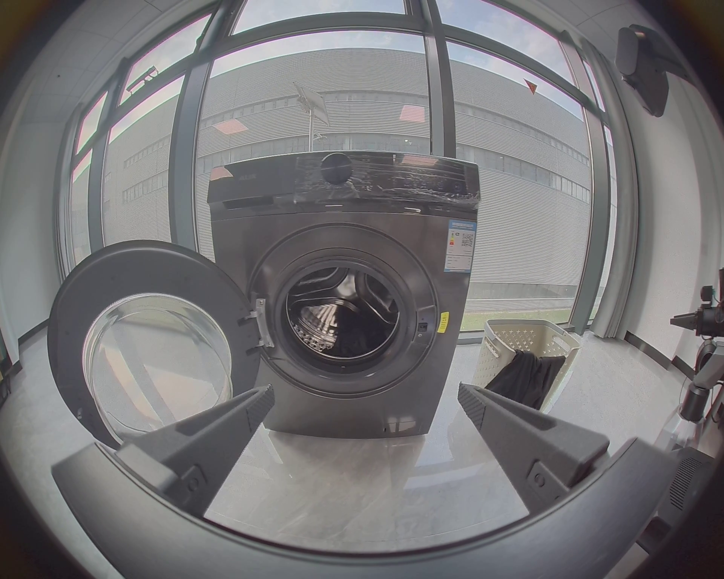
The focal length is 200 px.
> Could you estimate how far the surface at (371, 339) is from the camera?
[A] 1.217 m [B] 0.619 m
B
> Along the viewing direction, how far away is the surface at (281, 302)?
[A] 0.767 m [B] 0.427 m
B
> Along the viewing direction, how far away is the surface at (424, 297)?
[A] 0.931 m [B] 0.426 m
B
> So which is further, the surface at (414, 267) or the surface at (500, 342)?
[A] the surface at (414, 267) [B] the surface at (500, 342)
B
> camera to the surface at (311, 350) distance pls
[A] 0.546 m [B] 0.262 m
A
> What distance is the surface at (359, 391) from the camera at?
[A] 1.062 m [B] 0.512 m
B
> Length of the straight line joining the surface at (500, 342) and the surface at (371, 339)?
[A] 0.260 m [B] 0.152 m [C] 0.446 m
C
